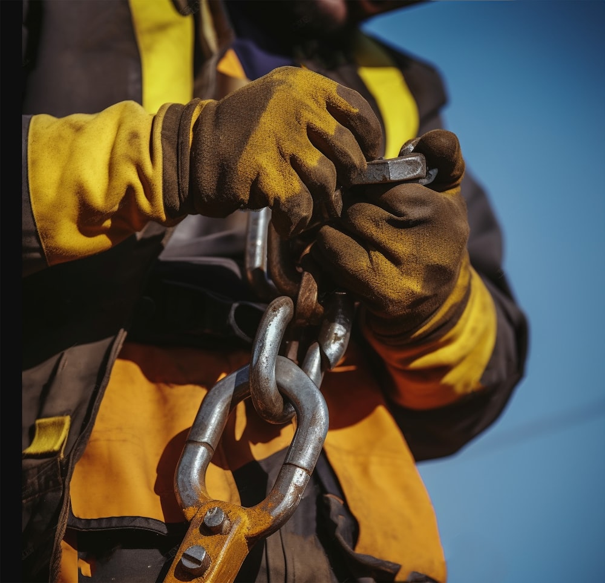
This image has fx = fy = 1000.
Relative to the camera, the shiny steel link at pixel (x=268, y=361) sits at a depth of 0.816 m.
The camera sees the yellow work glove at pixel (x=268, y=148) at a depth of 0.811 m.
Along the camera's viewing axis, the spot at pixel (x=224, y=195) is 0.826 m out.
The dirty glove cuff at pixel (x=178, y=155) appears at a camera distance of 0.848 m.
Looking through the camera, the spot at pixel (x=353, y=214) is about 0.872 m away.
